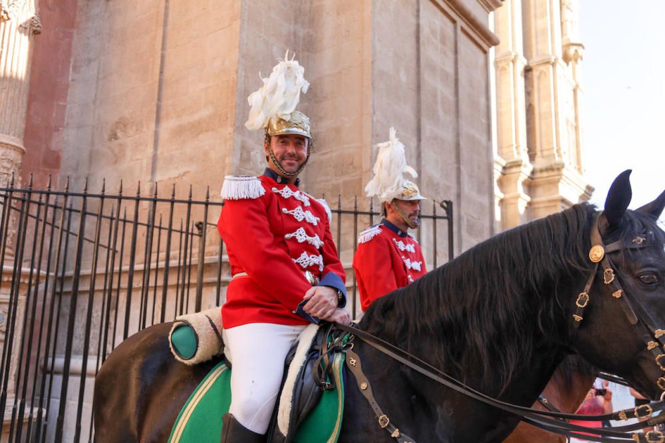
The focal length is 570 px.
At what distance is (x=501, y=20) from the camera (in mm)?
21594

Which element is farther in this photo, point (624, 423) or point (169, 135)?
point (624, 423)

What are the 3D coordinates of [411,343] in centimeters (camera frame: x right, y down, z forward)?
(32, 50, 233)

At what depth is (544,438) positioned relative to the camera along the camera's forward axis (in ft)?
11.6

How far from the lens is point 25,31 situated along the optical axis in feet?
25.6

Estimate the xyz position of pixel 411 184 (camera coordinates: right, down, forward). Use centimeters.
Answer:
(66, -31, 479)

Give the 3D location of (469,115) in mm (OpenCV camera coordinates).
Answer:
(2203, -1710, 9234)

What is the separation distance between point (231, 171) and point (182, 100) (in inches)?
62.5

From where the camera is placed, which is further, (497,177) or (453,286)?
(497,177)

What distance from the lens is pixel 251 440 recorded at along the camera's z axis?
2342 mm

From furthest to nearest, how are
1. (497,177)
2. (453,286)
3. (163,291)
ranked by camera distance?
(497,177) > (163,291) > (453,286)

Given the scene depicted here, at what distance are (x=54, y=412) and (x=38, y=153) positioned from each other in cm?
398

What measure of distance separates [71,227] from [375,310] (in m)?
7.16

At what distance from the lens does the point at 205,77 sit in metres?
7.39

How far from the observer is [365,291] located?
441cm

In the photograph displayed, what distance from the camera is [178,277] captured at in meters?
5.54

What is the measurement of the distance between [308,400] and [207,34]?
6.31 m

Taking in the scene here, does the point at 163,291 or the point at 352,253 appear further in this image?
the point at 352,253

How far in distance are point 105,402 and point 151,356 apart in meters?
0.43

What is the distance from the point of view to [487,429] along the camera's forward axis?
216 centimetres

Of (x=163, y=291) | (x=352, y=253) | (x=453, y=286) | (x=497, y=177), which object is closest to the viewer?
(x=453, y=286)

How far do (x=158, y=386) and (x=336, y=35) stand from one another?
610cm

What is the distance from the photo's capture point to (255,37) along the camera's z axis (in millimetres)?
7352
